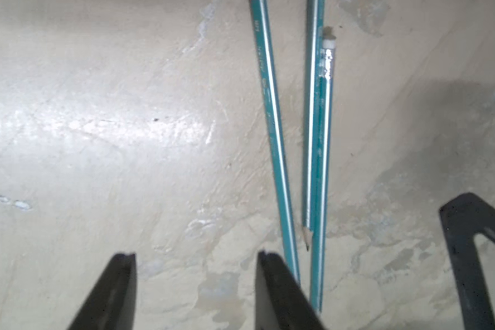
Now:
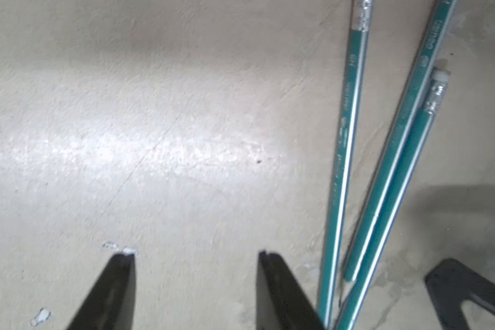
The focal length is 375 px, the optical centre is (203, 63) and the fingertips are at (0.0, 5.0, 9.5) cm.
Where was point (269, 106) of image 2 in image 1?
[166, 65]
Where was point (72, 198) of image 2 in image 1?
out of view
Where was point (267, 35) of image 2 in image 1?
out of view
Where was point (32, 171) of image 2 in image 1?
out of view
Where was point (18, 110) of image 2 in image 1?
out of view
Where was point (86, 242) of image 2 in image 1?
out of view
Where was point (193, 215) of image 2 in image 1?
[88, 170]
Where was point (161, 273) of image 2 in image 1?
[56, 227]
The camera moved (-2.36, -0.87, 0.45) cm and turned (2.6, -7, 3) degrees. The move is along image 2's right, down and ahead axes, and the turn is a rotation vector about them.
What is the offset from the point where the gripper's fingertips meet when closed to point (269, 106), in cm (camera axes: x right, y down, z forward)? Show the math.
Same point in image 1: (166, 65)
Lens distortion: small
With the camera's turn undone = (166, 65) rotated by (-2.6, 7, -3) degrees = (213, 83)
Shift in x = 213 - 269 = -56 px
Pixels from centre = 213 - 203 = 10 px
Depth = (focal length * move right - pixels from centre * move ahead) / shift = (375 * (-2.36) - 10 * 0.45) / (-56) = (-885 - 4.5) / (-56) = -889.5 / (-56) = 15.9 cm
Right of the camera = (x - centre x) * depth / focal length = (269 - 203) * 15.9 / 375 = 2.8 cm
Down from the camera = (y - centre y) * depth / focal length = (106 - 63) * 15.9 / 375 = 1.8 cm
From the fingertips = (right, down, depth) - fingertips = (2.8, 1.8, 15.9) - (0.0, 5.0, 9.5) = (2.8, -3.2, 6.4) cm
Between the fingers? no
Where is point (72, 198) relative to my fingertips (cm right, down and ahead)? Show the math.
Same point in image 1: out of view, so can't triangulate
Depth: about 16.0 cm
Right of the camera: about -5.6 cm
Down from the camera: about 5.4 cm
From the fingertips = (right, down, depth) - fingertips = (-5.6, 5.4, 16.0) - (0.0, 5.0, 9.5) = (-5.6, 0.4, 6.5) cm
Between the fingers? no
